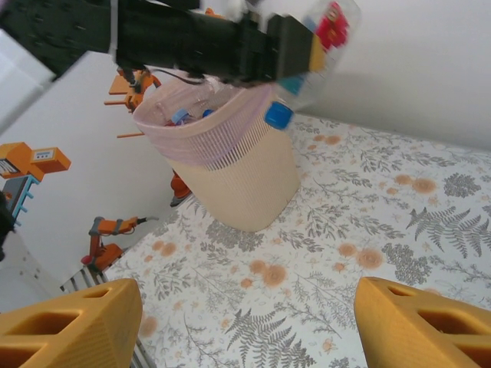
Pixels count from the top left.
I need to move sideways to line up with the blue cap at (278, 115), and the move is 3.5 cm to the right.
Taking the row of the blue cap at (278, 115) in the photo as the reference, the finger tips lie below it.
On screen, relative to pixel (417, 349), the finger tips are higher.
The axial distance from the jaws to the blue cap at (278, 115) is 26.1 cm.
